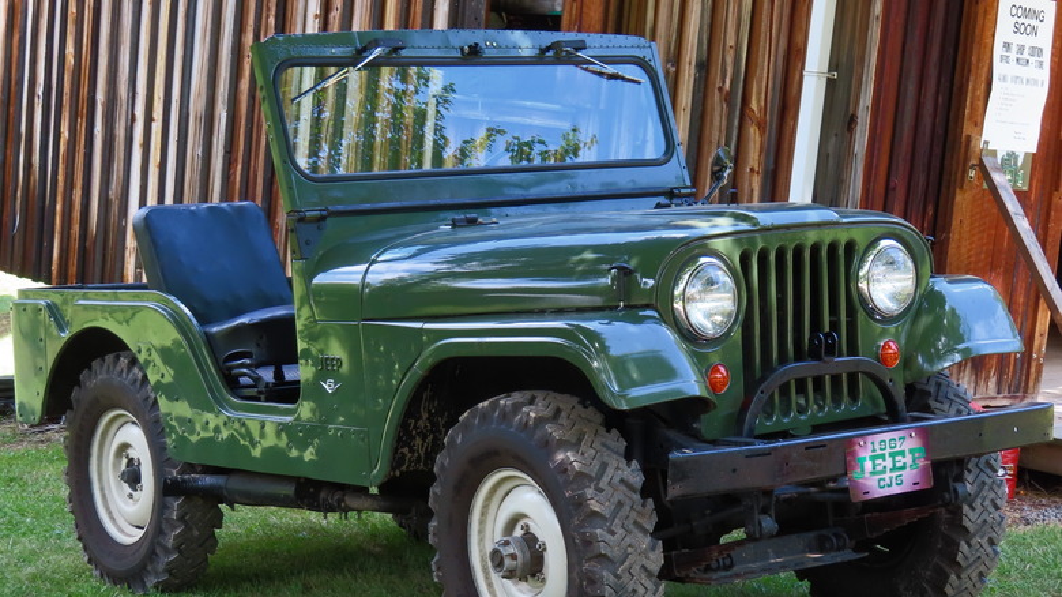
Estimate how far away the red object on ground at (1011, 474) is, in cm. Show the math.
Edge pixels: (1009, 449), (1013, 499)
Actual span ≈ 23.4 cm
Span in pixels = √((1013 - 1009)² + (499 - 449)²) = 50 px
Focal length ≈ 1530 px
Distance = focal length · actual span / span in pixels = 1530 · 23.4 / 50 = 716.0 cm
